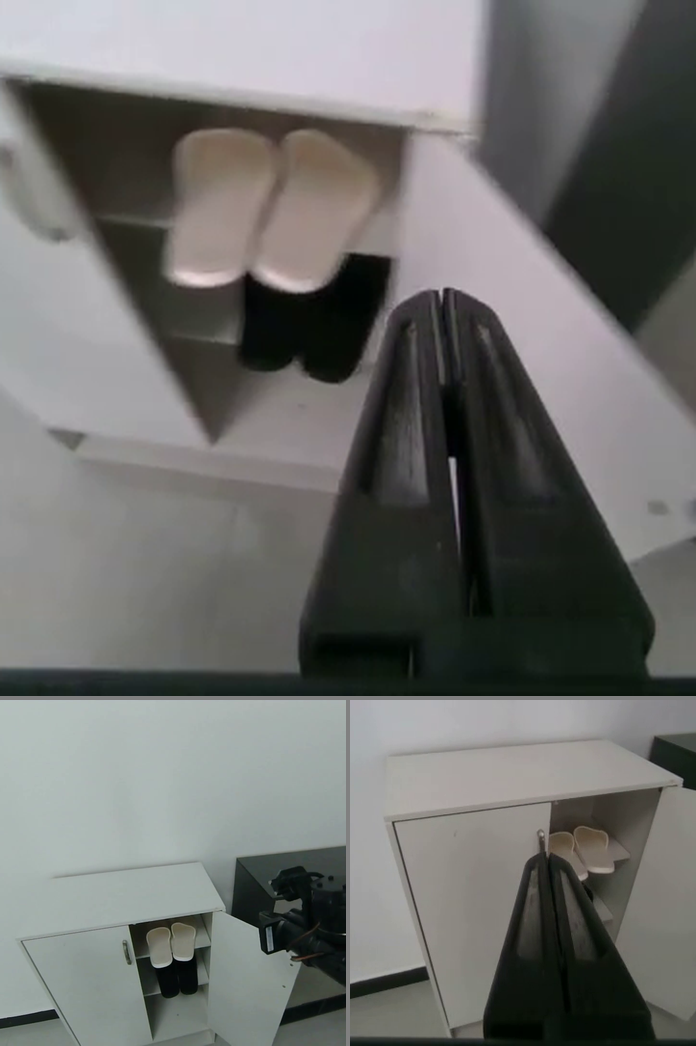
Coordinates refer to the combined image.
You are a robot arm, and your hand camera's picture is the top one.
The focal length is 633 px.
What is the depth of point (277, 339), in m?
0.822
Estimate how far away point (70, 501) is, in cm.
112.2
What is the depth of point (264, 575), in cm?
108.5
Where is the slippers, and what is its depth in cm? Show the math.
Position in the image: (308, 217)
Endpoints: (276, 205), (362, 225)
Apparent span = sqrt((362 - 276)^2 + (225 - 205)^2) = 88 px
Actual span: about 8.7 cm
Distance = focal length * actual span / apparent span = 633 * 8.7 / 88 = 62.6 cm
